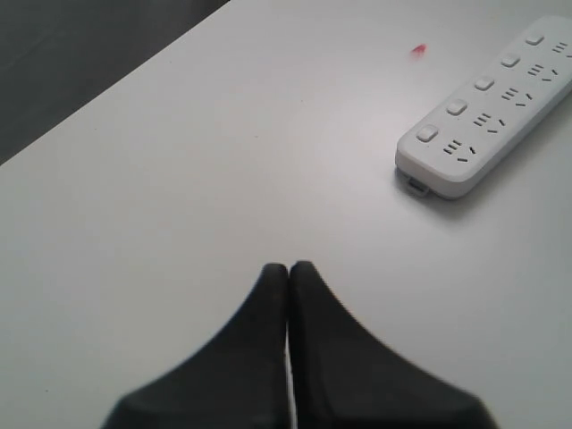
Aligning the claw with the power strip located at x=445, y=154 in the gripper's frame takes 13 cm right and 3 cm down.
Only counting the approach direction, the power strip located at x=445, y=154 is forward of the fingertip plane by 26 cm.
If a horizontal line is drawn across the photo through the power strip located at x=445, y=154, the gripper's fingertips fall below it.
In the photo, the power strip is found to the right of the gripper.
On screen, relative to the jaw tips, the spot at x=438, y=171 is higher.
